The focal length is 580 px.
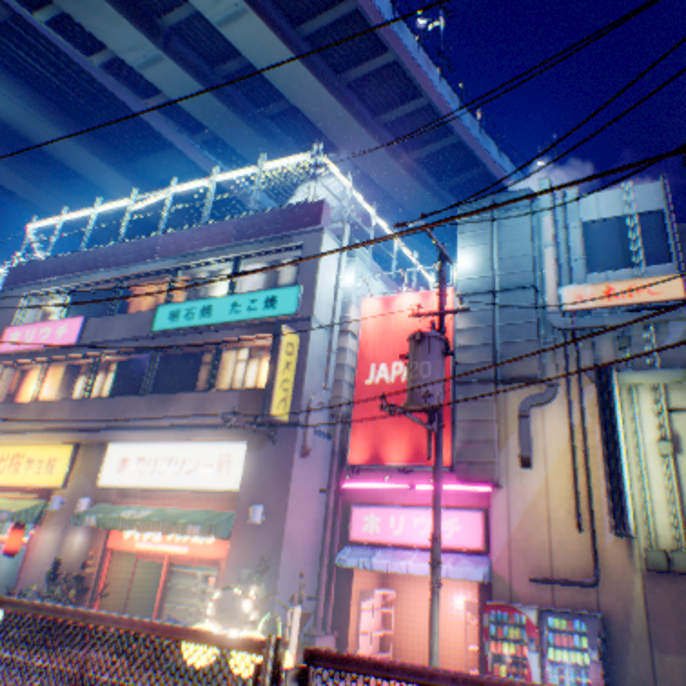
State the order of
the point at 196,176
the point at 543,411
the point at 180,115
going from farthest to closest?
the point at 196,176
the point at 180,115
the point at 543,411

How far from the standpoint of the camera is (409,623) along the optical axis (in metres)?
17.2

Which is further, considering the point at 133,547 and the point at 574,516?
the point at 133,547

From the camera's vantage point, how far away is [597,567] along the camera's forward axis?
1313 centimetres

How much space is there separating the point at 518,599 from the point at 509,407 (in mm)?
4278

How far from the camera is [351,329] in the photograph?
58.7ft

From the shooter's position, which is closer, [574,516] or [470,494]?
[574,516]

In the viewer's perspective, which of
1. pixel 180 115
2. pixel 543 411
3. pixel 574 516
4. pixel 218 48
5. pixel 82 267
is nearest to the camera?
pixel 574 516

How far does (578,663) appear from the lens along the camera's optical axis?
41.5ft

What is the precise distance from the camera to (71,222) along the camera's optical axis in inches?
1795

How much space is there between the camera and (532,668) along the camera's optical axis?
1239cm

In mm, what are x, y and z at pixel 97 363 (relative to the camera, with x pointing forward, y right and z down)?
(21032, -8538, 598)

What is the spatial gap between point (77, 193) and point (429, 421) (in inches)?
1559

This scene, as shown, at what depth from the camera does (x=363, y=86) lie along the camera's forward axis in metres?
28.8

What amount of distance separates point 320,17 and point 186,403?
18139mm

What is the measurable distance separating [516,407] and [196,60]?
2346 centimetres

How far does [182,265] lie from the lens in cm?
2065

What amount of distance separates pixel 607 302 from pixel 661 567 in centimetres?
593

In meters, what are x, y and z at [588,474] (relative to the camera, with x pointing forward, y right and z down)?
(13.58, 5.64, 2.93)

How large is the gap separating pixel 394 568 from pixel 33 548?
460 inches

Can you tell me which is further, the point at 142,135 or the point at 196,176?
the point at 196,176

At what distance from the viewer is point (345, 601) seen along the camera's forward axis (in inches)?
645

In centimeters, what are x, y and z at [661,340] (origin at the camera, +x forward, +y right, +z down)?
(1379, 770, -10)
